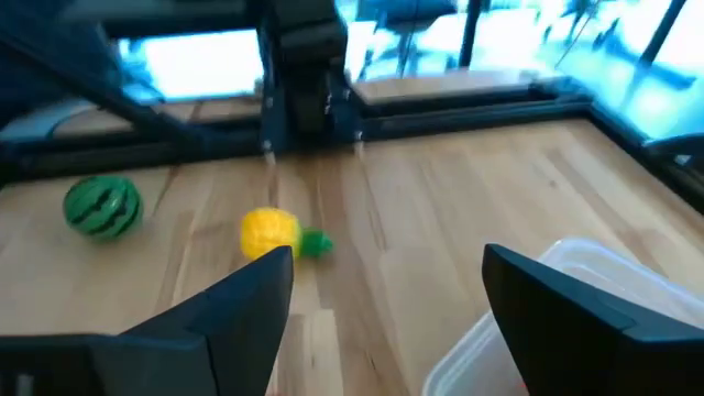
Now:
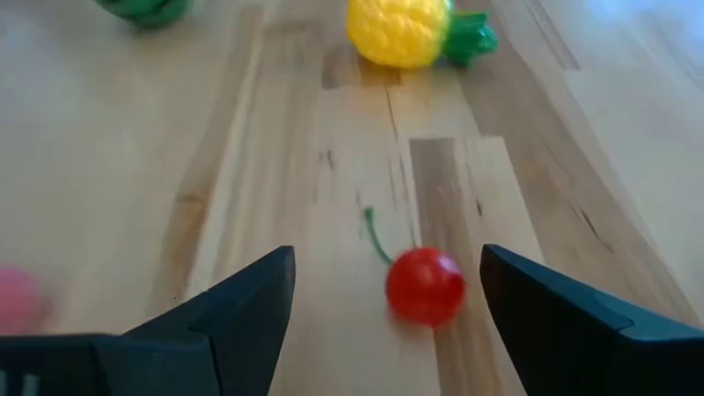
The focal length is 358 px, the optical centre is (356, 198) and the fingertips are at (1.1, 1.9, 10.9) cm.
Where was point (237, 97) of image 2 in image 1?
[174, 286]
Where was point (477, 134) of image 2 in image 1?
[319, 309]
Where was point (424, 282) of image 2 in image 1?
out of view
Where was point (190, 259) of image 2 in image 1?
out of view
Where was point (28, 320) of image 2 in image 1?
out of view
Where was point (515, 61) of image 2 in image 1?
[350, 248]
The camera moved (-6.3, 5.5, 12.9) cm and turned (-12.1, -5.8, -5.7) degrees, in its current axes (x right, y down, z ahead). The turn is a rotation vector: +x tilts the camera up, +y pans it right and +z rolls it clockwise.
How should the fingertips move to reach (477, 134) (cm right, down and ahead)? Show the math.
Same point in image 1: (319, 309)
Lens distortion: small
Corrected for the turn = (319, 309) rotated by (12.1, 5.8, 5.7) degrees = (350, 228)
Shift in x = 350 - 477 = -127 px
Pixels from centre = 350 - 356 = -6 px
Depth = (focal length · move right - pixels from centre · move ahead) / shift = (358 · (-6.3) - (-6) · 12.9) / (-127) = (-2255.4 - (-77.4)) / (-127) = -2178 / (-127) = 17.1 cm
Right of the camera = (x - centre x) · depth / focal length = (477 - 356) · 17.1 / 358 = 5.8 cm
Down from the camera = (y - centre y) · depth / focal length = (134 - 198) · 17.1 / 358 = -3.1 cm
From the fingertips = (right, down, depth) - fingertips = (5.8, -3.1, 17.1) - (1.1, 1.9, 10.9) = (4.7, -5.0, 6.2) cm
Between the fingers? no
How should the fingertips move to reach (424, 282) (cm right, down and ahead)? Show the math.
Same point in image 1: out of view, so can't triangulate
Estimated depth ≈ 11.2 cm
Right of the camera = (x - centre x) · depth / focal length = (424 - 356) · 11.2 / 358 = 2.1 cm
Down from the camera = (y - centre y) · depth / focal length = (282 - 198) · 11.2 / 358 = 2.6 cm
From the fingertips = (right, down, depth) - fingertips = (2.1, 2.6, 11.2) - (1.1, 1.9, 10.9) = (1.0, 0.7, 0.3) cm
Between the fingers? yes
